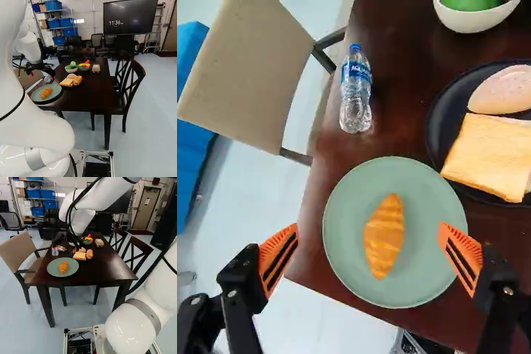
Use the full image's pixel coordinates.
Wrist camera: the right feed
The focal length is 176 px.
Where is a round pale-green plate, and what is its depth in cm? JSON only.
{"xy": [428, 203], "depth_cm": 30.4}
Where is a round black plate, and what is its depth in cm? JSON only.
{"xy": [443, 132], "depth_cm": 32.4}
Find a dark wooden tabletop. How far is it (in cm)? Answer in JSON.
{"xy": [402, 111], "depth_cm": 36.5}
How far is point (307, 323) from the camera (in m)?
1.073
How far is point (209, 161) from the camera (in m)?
1.689
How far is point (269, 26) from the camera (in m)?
0.575
